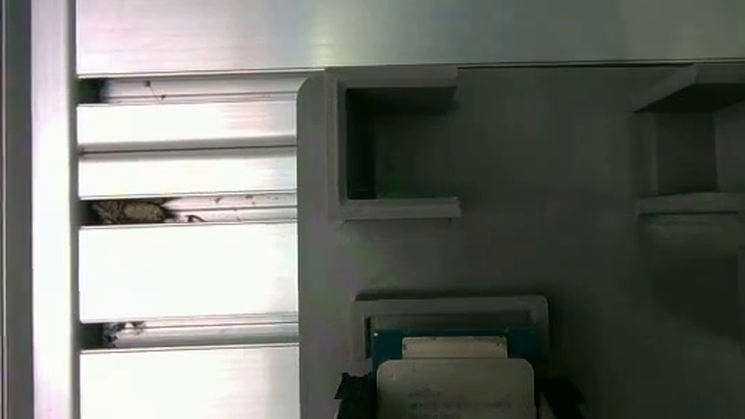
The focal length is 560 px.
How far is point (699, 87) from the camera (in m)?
0.147
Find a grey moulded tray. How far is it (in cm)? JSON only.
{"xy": [727, 132], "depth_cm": 17.2}
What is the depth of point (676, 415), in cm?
17.6
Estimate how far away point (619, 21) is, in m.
0.186
